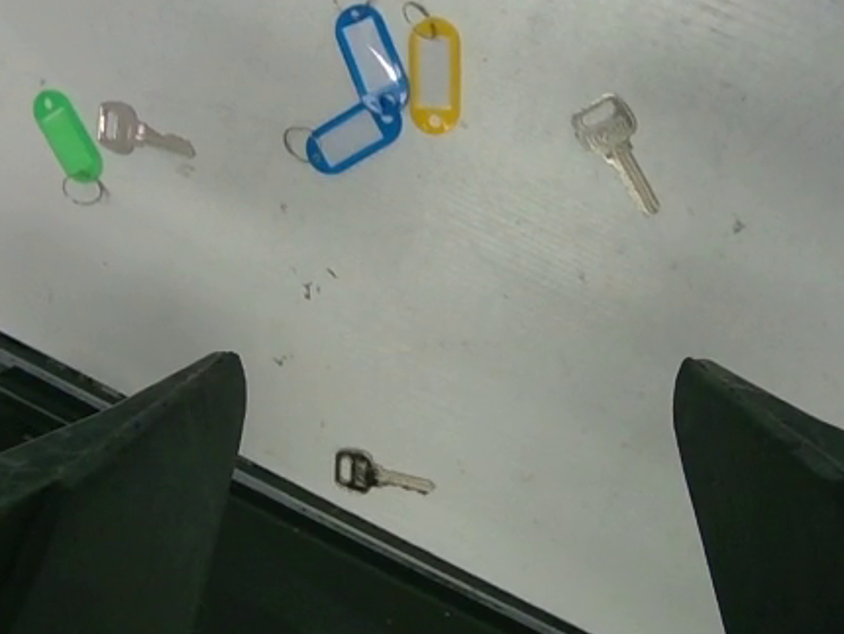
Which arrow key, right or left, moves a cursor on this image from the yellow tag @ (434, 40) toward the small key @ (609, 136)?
right
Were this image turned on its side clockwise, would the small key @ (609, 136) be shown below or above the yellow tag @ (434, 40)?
below
